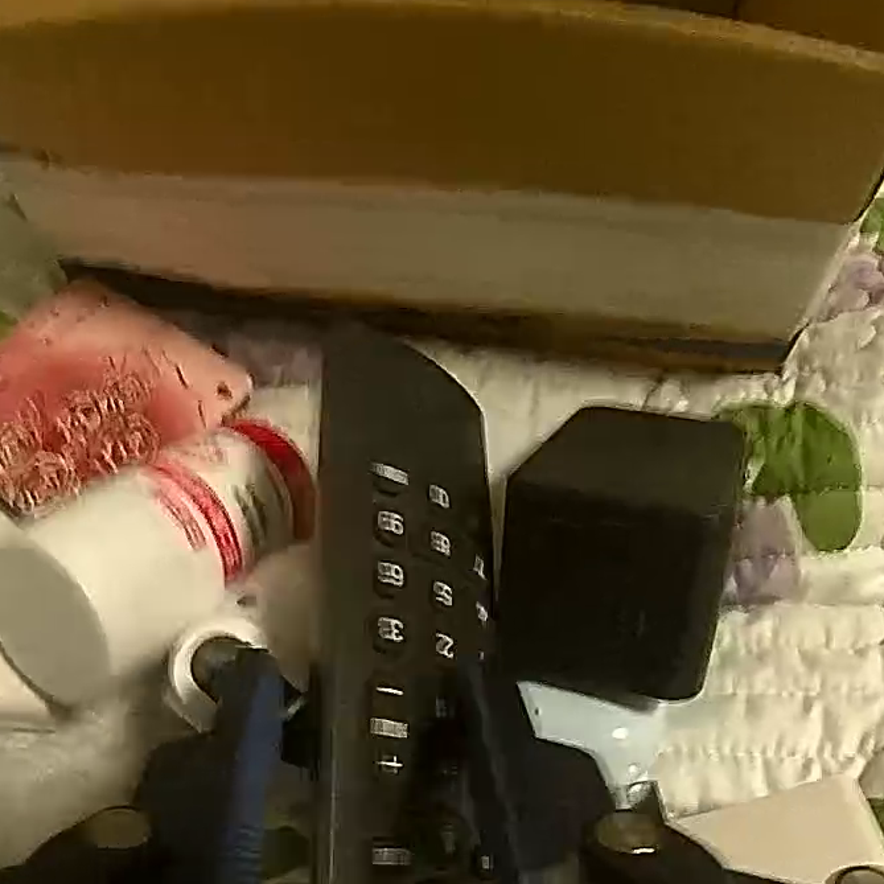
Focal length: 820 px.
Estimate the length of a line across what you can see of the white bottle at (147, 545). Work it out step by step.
Physical span: about 3.2 cm
Edge pixels: (107, 478), (192, 621)
Apparent span = sqrt((192 - 107)^2 + (621 - 478)^2) = 166 px
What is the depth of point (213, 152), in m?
0.167
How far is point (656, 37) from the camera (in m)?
0.121
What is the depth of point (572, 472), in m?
0.139
